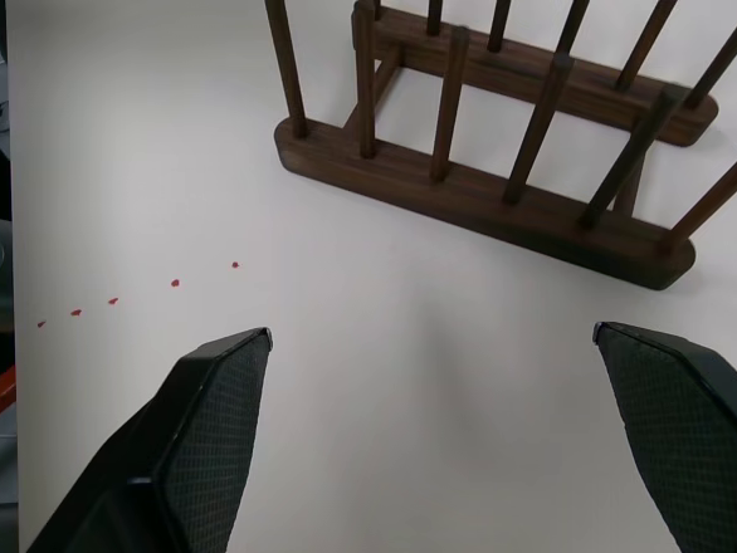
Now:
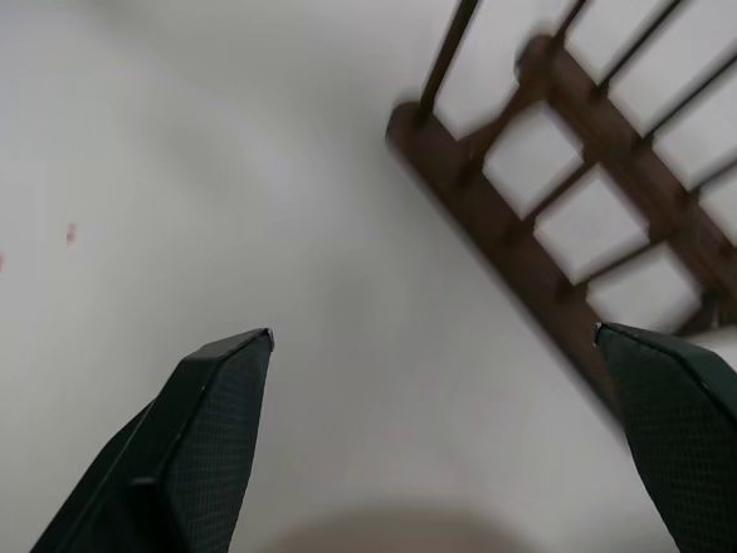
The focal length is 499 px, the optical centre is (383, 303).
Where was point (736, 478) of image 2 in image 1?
on the gripper
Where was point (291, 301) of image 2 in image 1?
[401, 353]
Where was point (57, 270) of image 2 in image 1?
[208, 294]
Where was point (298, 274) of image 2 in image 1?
[413, 329]
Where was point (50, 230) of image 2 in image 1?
[211, 261]
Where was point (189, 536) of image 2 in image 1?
on the gripper
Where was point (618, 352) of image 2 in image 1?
on the gripper
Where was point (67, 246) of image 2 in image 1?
[220, 276]
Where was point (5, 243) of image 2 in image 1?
[176, 267]
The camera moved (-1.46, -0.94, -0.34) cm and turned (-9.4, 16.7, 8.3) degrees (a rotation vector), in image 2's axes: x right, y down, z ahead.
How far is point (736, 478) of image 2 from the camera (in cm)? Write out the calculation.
In image 1: it moves with the camera, so can't triangulate
Depth by eye ≈ 6.4 cm
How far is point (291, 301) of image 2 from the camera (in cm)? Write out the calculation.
In image 1: (401, 353)
Lens distortion: small
Corrected for the turn = (401, 353) rotated by (9.4, -16.7, -8.3) degrees = (254, 279)
Disparity in x = 254 − 291 = -37 px
Pixels from centre = 254 − 383 = -129 px
Depth = (focal length × move right − pixels from centre × move ahead) / disparity = (499 × (-1.46) − (-129) × (-0.34)) / (-37) = (-728.54 − 43.86) / (-37) = -772.4 / (-37) = 20.9 cm
